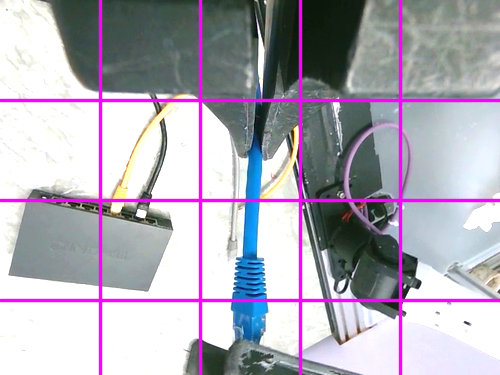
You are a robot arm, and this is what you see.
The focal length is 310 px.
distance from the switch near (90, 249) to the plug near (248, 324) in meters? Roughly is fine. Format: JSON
{"answer_m": 0.30}

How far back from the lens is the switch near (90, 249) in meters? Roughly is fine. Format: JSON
{"answer_m": 0.36}

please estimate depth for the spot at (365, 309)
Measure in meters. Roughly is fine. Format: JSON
{"answer_m": 0.64}

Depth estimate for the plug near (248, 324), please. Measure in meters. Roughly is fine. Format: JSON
{"answer_m": 0.12}

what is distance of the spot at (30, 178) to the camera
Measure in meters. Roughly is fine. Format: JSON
{"answer_m": 0.33}

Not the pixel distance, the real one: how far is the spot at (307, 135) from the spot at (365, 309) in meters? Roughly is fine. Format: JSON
{"answer_m": 0.42}

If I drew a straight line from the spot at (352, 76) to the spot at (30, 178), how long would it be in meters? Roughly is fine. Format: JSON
{"answer_m": 0.38}

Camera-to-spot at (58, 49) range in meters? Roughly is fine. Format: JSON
{"answer_m": 0.29}

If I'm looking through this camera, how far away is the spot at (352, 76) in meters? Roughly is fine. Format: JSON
{"answer_m": 0.03}

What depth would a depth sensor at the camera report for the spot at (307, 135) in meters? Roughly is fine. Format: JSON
{"answer_m": 0.42}

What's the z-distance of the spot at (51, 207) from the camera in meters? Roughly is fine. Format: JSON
{"answer_m": 0.32}

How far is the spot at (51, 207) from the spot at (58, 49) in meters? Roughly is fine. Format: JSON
{"answer_m": 0.16}

